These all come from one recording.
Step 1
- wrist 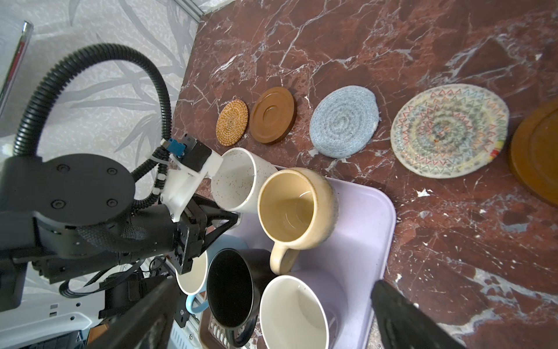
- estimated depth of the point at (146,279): 46 centimetres
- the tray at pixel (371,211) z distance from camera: 26 centimetres
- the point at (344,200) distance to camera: 29 centimetres
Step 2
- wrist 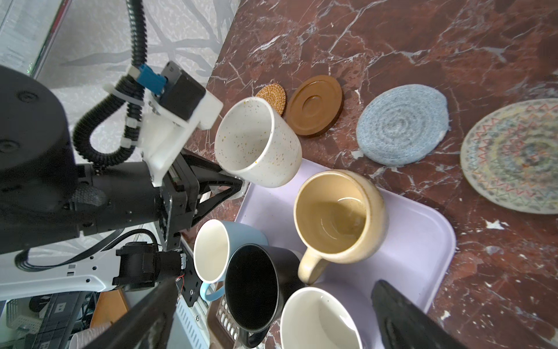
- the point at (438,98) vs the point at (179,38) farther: The point at (179,38)
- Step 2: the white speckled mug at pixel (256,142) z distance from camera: 29 centimetres
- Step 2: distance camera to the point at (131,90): 14 centimetres
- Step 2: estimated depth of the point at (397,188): 26 centimetres
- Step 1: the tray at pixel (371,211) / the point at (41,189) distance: 32 centimetres
